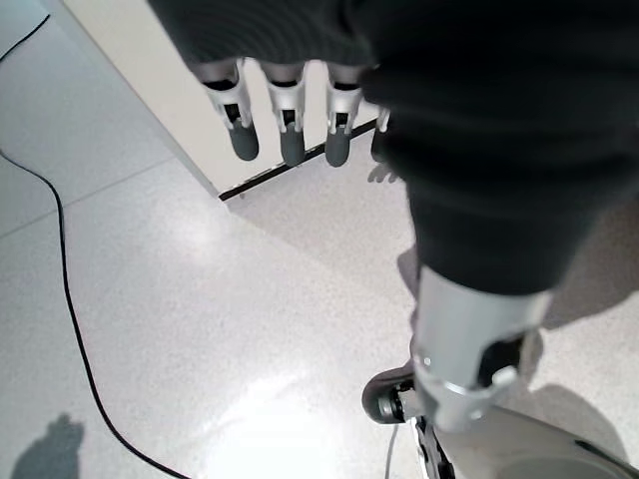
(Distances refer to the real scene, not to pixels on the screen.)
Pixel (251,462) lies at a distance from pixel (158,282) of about 34.5 cm.
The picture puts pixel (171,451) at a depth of 48.3 cm.
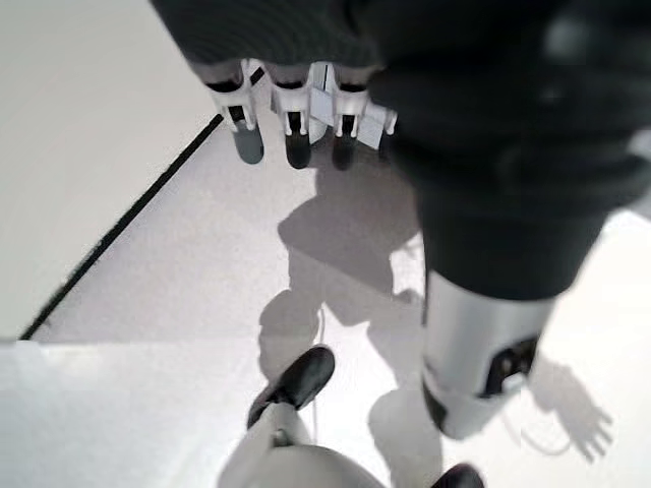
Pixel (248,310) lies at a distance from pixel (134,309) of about 21.2 cm.
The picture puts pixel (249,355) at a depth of 58.9 cm.
